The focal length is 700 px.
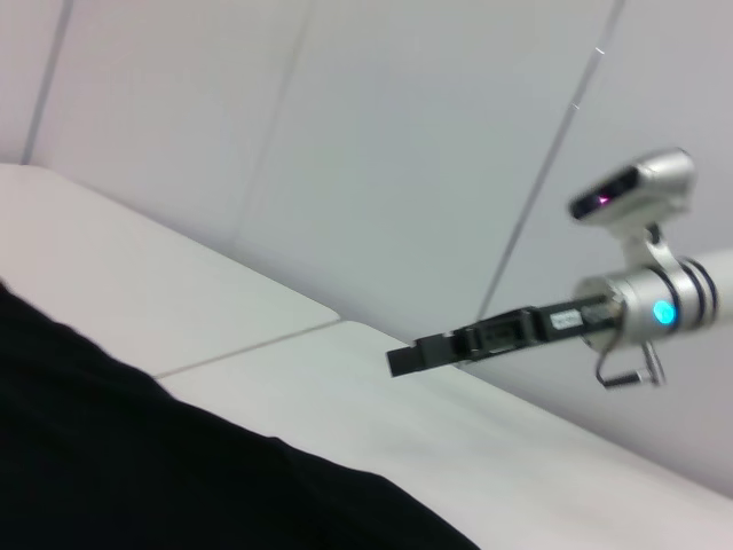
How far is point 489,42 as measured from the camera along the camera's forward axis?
88.4 cm

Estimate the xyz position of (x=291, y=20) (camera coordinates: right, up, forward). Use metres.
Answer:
(-0.093, 0.357, 0.968)

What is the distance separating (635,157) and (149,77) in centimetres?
69.4

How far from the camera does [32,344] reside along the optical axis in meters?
0.553

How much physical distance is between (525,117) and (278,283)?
41.0 centimetres

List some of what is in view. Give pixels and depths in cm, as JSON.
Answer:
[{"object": "slim dark bar", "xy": [482, 340], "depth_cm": 55.3}]

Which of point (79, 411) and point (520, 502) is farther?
point (520, 502)

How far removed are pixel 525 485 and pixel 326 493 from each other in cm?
23.9

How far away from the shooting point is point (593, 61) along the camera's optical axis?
0.846 meters

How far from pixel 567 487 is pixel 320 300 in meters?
0.446

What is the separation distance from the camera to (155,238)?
3.222 ft

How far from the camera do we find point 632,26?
82.8 centimetres

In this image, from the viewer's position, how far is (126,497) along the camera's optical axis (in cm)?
42.2

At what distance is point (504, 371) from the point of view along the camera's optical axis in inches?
36.38

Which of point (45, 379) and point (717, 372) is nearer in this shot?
point (45, 379)

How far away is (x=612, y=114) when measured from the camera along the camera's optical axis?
33.23 inches

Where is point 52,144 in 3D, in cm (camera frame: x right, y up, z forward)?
(-48.8, 21.4, 112.2)

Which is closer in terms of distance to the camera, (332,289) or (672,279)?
(672,279)
